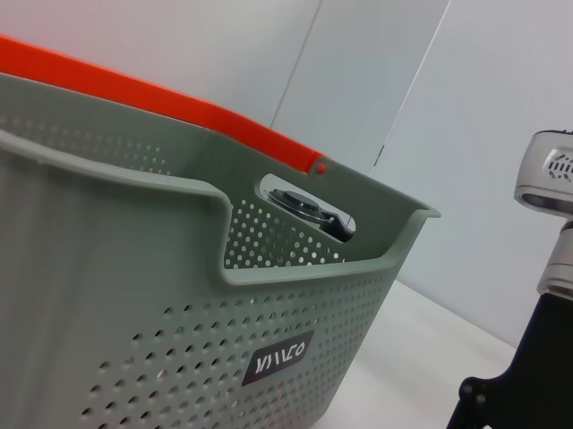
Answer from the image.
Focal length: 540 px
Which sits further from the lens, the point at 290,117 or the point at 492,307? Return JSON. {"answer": "point at 492,307"}
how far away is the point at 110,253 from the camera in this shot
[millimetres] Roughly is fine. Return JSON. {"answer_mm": 169}
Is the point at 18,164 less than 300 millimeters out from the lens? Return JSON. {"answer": true}
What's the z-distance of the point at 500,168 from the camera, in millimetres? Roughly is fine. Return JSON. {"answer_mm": 884}
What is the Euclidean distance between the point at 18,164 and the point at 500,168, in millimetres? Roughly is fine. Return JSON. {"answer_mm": 853}
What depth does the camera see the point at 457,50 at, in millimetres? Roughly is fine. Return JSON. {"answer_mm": 909}
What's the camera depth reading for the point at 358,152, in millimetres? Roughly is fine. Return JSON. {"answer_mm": 909}
